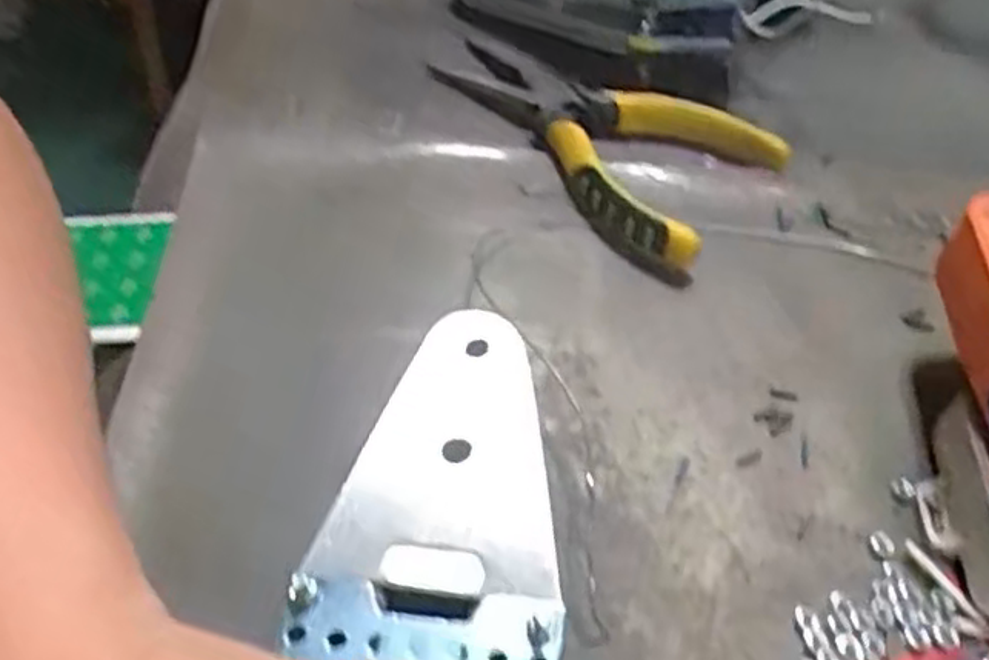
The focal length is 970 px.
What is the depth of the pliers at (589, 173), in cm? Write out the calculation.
Edge pixels: (428, 66), (690, 282)
True size across the line of sight ≈ 14.3 cm
Apparent size = √((690 - 428)² + (282 - 66)²) = 340 px
Depth = focal length · true size / apparent size = 970 · 14.3 / 340 = 40.8 cm
